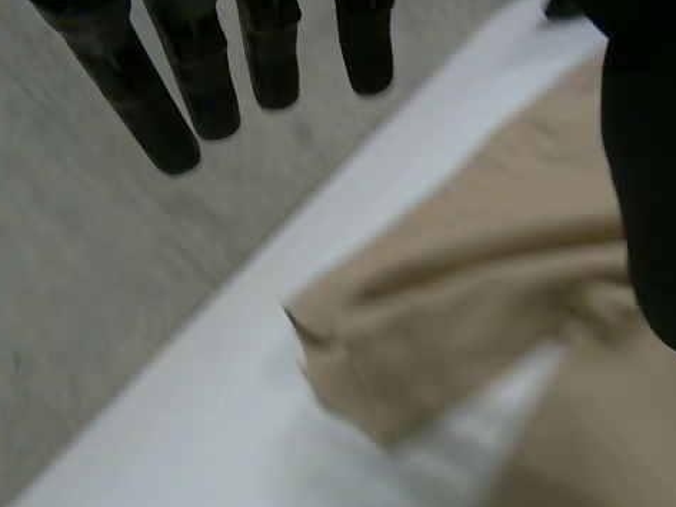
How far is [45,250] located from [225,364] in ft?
0.80

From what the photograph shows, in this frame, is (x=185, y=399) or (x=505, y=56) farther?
(x=505, y=56)

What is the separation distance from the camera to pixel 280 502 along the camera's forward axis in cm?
31.2

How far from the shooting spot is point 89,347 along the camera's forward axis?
0.62 metres

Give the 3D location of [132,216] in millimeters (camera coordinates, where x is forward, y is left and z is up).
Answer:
(648, 229, 41)

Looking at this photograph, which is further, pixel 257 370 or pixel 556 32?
pixel 556 32

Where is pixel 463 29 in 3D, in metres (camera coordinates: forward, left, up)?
(0.902, -0.201, 0.357)

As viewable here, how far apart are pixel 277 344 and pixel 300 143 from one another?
357 millimetres

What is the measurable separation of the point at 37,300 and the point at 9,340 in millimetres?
48

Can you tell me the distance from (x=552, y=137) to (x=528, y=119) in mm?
48

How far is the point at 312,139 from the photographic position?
76.3 centimetres

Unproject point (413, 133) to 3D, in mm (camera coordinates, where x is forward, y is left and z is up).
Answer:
(688, -93, 146)

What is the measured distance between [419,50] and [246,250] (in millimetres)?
408

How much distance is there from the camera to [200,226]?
0.69 metres

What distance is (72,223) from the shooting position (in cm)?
61.7

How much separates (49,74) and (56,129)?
0.178ft

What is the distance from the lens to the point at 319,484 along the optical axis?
30.4 cm

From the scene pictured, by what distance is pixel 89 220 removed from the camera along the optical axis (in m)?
0.62

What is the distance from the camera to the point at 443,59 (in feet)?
2.89

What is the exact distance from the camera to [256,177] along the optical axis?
72.3cm
